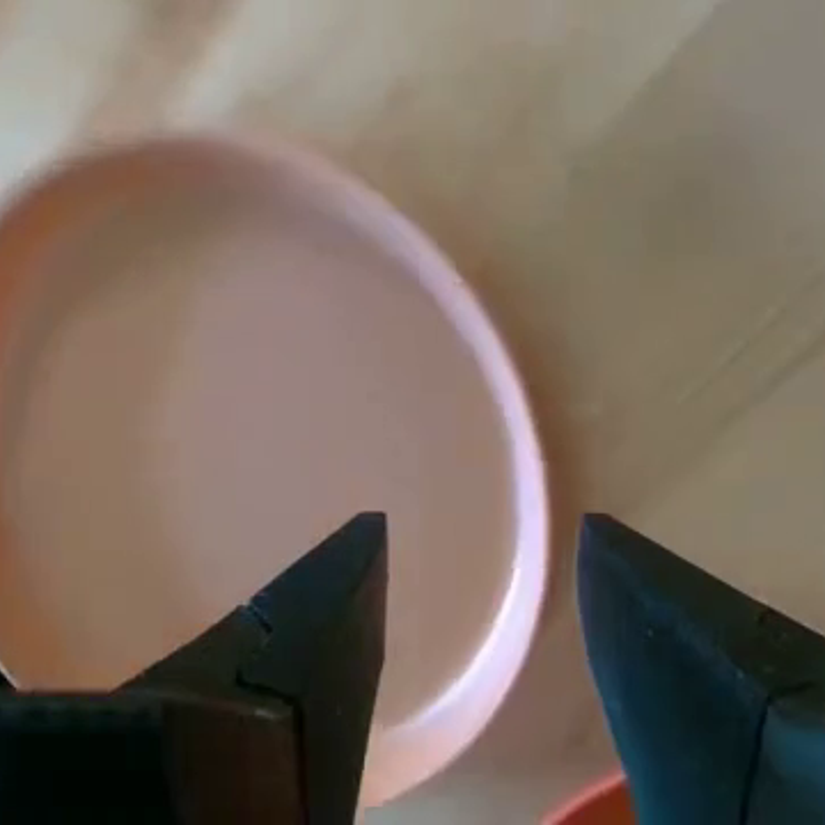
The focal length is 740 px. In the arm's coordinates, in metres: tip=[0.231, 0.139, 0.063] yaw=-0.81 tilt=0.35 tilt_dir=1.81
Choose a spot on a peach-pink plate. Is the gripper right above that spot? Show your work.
Peach-pink plate: pixel (223, 370)
Spot straight below the gripper: (562, 440)
Error right in the picture ~ -0.094 m
Error up in the picture ~ 0.015 m
Picture right, in the arm's axes = (cos(yaw), sin(yaw)) = (cos(-0.81), sin(-0.81)) = (0.689, -0.724)
Picture up, in the arm's axes = (-sin(yaw), cos(yaw)) = (0.724, 0.689)
Move = error right * picture right + error up * picture up = -0.094 * (0.689, -0.724) + 0.015 * (0.724, 0.689) = (-0.054, 0.078) m
Goal = tip + move = (0.231, 0.139) + (-0.054, 0.078) = (0.177, 0.217) m
Length of the move = sqrt((-0.054)**2 + 0.078**2) = 0.095 m
Lined up (within 0.02 m)? 0.095 >= 0.02, so no
